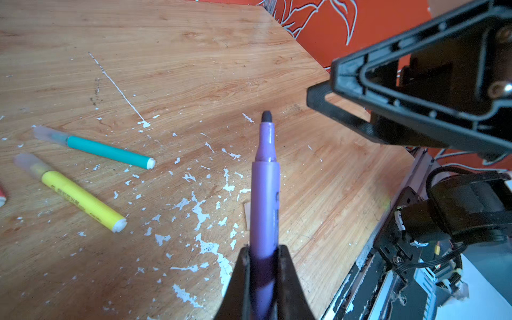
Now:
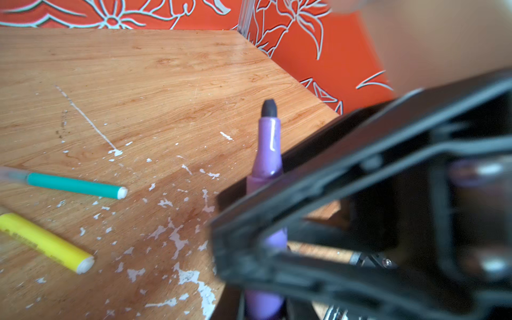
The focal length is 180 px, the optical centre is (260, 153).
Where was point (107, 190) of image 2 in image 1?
[137, 159]
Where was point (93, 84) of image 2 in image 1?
[123, 53]
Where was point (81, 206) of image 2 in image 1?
[114, 172]
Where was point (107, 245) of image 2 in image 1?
[137, 210]
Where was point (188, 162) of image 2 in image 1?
[211, 140]
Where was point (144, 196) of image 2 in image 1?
[170, 169]
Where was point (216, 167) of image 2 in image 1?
[238, 148]
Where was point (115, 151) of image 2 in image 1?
[144, 123]
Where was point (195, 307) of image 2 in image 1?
[214, 275]
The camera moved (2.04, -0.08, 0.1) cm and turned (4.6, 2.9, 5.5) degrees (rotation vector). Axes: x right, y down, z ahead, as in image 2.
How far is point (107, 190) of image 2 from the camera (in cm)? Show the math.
In image 1: (137, 159)
Lens distortion: small
Without the rotation = (137, 159) rotated by (-4.6, -2.9, -5.5) degrees = (124, 187)
Shift in x = 124 - 107 = 17 px
Pixels from centre = 124 - 260 = -136 px
Depth = (focal length * move right - pixels from centre * move ahead) / shift = (180 * 2.04 - (-136) * 0.1) / 17 = (367.2 - (-13.6)) / 17 = 380.8 / 17 = 22.4 cm
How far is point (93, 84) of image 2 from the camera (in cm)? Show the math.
In image 1: (123, 53)
Lens distortion: small, but non-square pixels can throw off triangulation
Depth ~ 33.0 cm
